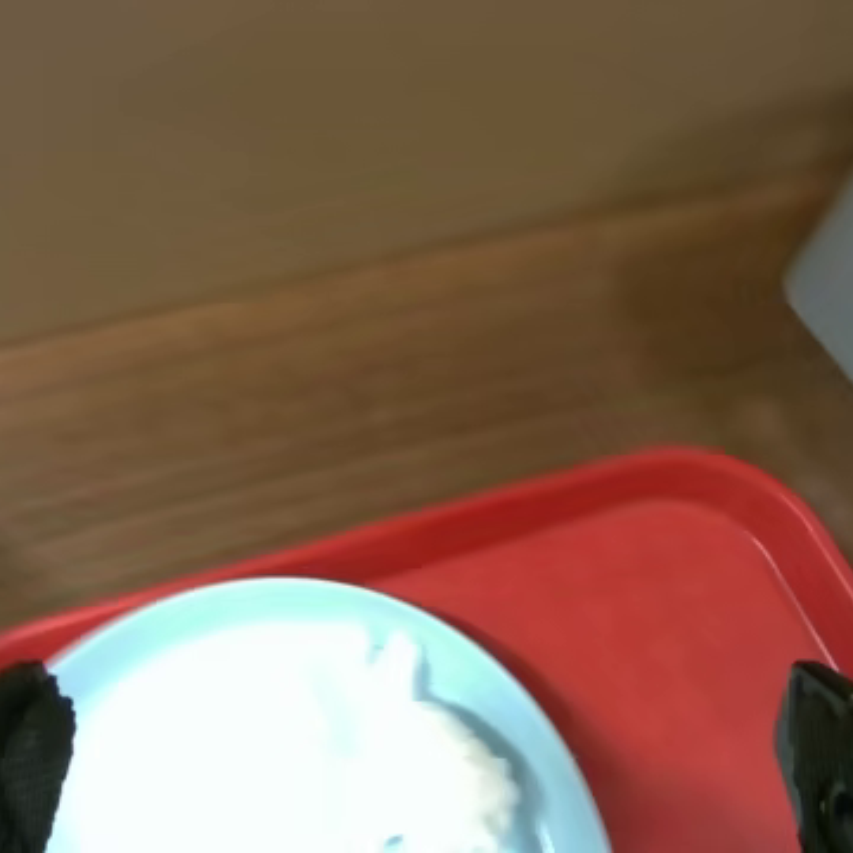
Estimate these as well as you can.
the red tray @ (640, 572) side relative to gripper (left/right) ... right
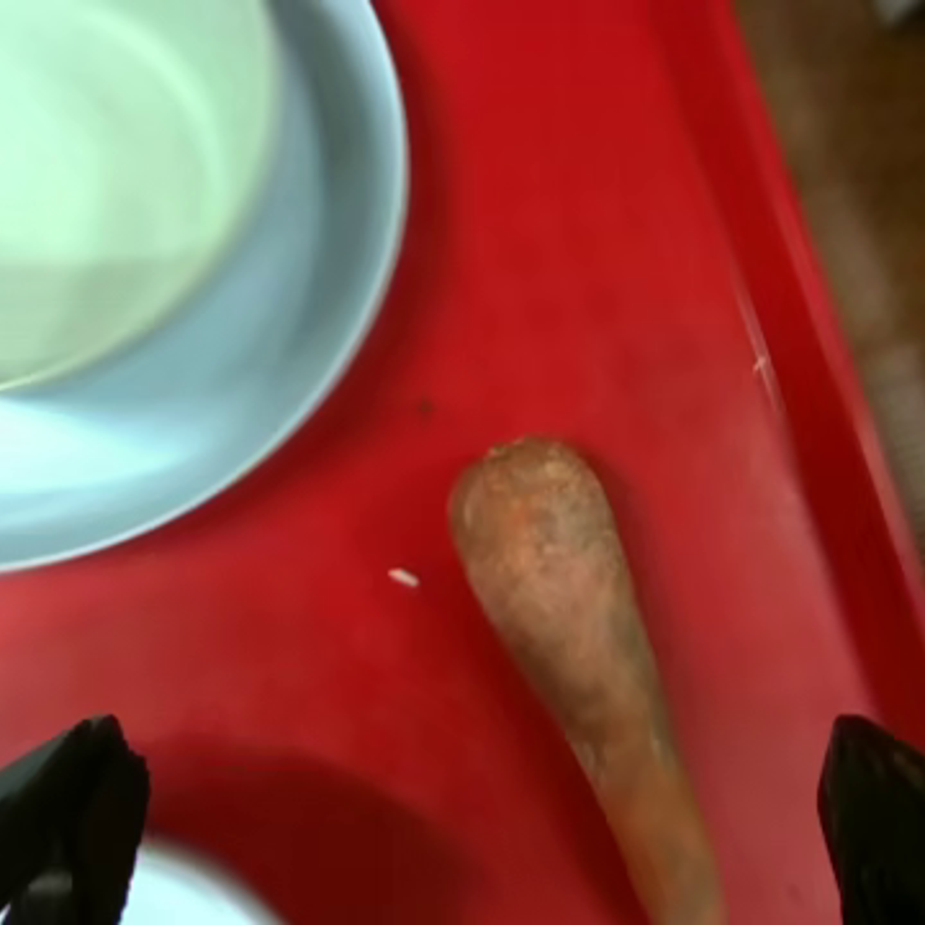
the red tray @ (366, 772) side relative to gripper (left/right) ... left
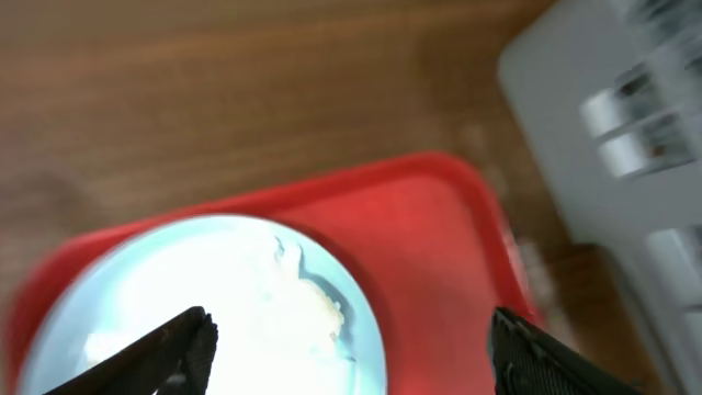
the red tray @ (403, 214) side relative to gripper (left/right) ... right
